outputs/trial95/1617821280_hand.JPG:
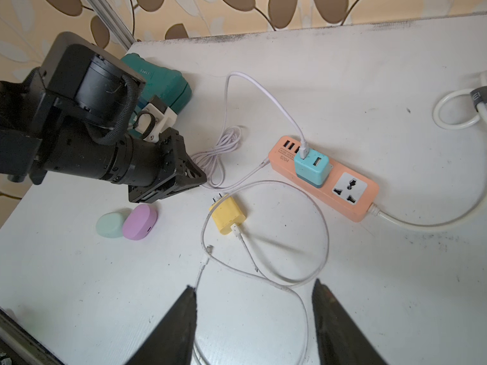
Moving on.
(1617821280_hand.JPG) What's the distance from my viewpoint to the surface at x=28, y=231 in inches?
approximately 19.3 in
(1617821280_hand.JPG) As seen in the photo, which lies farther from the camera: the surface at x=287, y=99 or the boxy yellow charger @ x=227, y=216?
the surface at x=287, y=99
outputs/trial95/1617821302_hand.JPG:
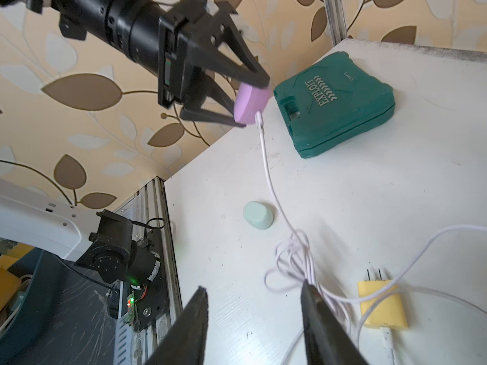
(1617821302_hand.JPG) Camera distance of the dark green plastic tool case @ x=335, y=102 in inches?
approximately 16.1 in
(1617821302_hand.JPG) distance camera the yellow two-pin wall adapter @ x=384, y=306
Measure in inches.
approximately 9.1 in
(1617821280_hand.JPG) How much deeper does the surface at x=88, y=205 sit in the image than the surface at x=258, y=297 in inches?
approximately 6.9 in
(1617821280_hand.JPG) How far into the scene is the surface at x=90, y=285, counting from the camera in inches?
approximately 15.0 in
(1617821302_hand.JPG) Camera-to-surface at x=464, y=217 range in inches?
approximately 9.9 in
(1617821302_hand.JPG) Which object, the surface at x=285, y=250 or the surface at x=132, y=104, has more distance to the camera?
the surface at x=132, y=104
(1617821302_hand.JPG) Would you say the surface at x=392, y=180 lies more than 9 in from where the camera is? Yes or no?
yes
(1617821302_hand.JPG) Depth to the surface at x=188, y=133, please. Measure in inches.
approximately 26.5 in
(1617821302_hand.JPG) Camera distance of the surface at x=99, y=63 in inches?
approximately 20.2 in
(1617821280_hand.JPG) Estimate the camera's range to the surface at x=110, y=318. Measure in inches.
approximately 13.5 in
